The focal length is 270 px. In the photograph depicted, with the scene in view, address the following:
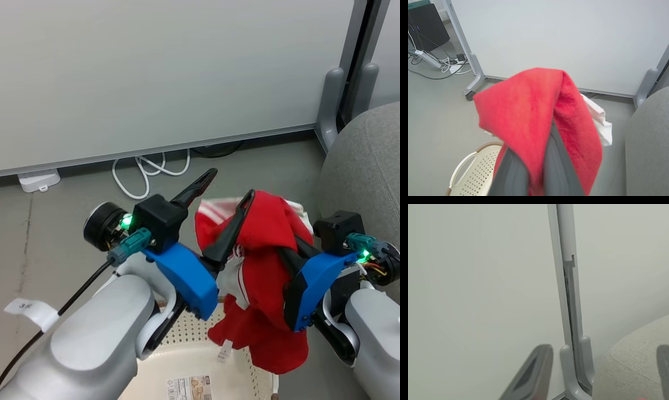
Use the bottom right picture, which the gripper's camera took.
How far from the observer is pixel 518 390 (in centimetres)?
8.3

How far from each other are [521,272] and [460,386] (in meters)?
0.303

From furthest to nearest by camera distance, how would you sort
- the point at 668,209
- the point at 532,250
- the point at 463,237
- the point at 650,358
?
the point at 668,209, the point at 532,250, the point at 463,237, the point at 650,358

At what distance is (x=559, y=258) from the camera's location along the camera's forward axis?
29.56 inches

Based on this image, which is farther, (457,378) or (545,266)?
(545,266)

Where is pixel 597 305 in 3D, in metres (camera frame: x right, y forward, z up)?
(0.183, 0.858, -0.008)

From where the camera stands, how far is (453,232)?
0.608 m

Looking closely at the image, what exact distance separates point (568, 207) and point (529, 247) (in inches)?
5.97

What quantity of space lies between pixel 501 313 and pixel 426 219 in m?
0.240

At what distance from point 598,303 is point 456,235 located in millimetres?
444

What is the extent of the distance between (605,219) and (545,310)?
0.317m

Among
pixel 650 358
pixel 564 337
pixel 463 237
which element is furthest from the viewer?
pixel 564 337

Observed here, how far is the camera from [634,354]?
520 mm

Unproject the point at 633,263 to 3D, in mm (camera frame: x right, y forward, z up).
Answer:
(319, 897, 134)

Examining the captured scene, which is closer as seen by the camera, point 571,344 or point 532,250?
point 532,250

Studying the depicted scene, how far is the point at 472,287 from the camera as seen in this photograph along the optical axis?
64.8 cm

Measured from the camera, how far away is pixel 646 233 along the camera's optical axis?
89.8 cm

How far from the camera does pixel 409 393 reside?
62.0 cm

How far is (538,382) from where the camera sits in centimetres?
8.6

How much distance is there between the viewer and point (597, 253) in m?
0.811

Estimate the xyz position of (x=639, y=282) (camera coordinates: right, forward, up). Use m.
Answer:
(0.359, 0.941, 0.074)

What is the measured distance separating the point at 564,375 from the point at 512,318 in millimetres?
270

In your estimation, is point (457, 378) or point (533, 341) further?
point (533, 341)
